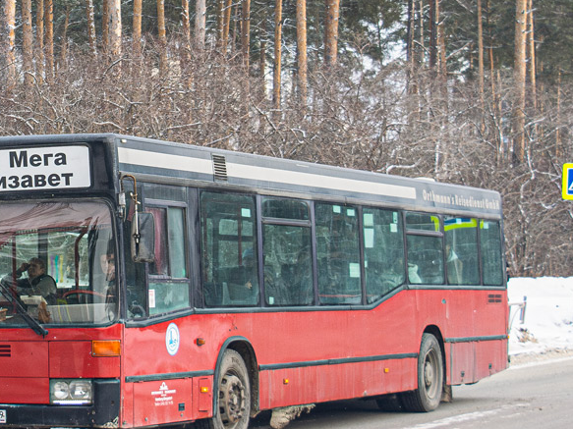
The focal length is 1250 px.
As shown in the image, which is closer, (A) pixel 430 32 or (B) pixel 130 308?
(B) pixel 130 308

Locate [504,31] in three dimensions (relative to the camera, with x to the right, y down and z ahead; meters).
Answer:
(11.04, -9.39, 66.12)

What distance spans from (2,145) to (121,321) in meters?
1.85

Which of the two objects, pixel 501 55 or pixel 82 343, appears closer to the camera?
pixel 82 343

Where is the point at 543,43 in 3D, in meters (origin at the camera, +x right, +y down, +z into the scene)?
(13.55, -9.19, 69.43)

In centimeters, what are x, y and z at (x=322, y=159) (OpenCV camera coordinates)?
(83, -130, 2990)

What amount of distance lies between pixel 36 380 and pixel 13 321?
53 centimetres

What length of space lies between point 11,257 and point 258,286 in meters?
2.90

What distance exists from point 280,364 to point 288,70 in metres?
39.5

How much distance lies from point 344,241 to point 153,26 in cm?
4346

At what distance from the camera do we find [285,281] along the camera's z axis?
1300 cm

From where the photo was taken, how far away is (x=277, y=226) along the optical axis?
13.0 metres

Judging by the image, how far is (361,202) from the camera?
49.0 ft

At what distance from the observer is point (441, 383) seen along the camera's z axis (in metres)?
16.9

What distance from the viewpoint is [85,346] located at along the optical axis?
10239 millimetres

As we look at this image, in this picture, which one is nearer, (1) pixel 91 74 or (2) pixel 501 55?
(1) pixel 91 74

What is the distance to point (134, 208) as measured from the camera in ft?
33.7

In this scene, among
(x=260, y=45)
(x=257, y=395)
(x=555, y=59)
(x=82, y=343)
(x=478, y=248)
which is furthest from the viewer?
(x=555, y=59)

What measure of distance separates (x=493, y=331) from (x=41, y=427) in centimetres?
878

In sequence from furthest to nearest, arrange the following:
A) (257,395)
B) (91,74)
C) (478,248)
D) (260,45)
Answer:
(260,45)
(91,74)
(478,248)
(257,395)

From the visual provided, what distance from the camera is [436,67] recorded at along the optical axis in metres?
43.9

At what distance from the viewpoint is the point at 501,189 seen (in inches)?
1614

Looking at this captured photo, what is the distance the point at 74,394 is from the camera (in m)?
10.2
